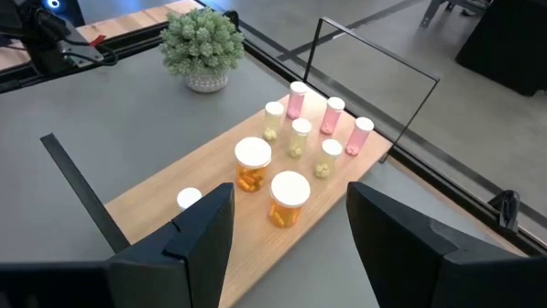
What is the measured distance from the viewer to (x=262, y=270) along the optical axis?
340 mm

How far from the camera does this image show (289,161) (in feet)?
1.460

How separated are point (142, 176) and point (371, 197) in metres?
0.424

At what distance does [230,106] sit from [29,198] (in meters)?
0.338

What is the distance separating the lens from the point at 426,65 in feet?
7.538

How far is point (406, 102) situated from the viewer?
78.84 inches

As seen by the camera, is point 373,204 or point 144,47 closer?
point 373,204

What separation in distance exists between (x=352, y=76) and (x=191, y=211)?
7.283ft

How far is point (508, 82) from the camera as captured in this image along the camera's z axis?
6.994 ft

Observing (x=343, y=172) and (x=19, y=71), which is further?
(x=19, y=71)

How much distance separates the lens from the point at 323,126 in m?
0.484

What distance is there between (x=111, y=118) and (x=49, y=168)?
124 mm

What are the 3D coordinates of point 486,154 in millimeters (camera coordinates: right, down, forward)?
(1245, 2, 1744)

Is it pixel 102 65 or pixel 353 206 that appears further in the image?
pixel 102 65

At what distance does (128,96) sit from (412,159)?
0.523 m

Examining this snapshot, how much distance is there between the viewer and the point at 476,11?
2.493 m

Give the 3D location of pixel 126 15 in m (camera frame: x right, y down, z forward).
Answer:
(-0.371, -0.351, 0.740)

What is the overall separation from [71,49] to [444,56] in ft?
8.603

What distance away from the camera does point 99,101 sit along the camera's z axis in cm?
53.9

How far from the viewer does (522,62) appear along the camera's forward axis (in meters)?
2.004

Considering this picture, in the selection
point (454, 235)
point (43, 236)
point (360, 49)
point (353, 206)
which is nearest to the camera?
point (454, 235)

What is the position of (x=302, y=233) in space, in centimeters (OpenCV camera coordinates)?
(3.7, 10.0, 37.7)

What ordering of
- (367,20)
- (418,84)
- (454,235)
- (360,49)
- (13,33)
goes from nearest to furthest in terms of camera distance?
(454,235) → (13,33) → (418,84) → (360,49) → (367,20)
